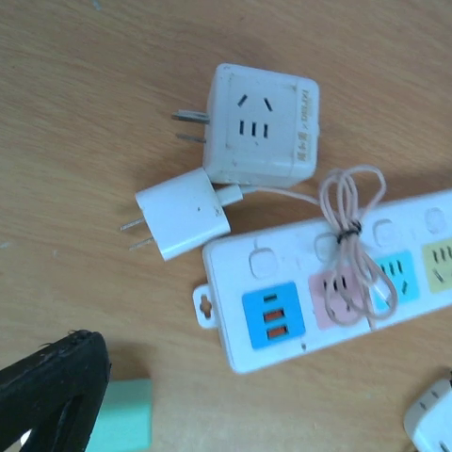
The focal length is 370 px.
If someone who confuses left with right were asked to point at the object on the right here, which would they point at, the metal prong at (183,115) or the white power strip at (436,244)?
the metal prong

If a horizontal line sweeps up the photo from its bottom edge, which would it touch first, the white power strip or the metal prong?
the white power strip

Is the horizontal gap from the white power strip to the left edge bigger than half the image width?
yes

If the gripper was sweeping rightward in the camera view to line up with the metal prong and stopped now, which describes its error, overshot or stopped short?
overshot

